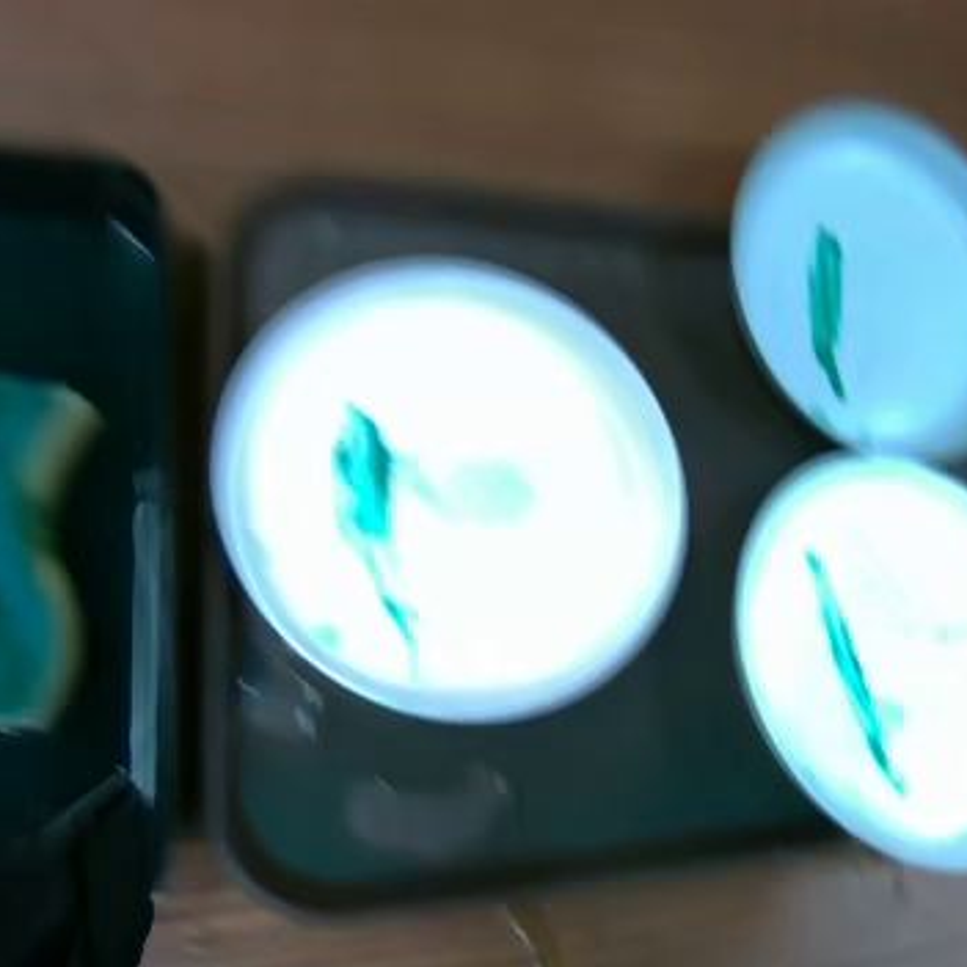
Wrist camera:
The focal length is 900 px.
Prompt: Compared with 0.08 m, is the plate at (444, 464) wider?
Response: Yes

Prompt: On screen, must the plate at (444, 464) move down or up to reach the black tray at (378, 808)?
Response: Down

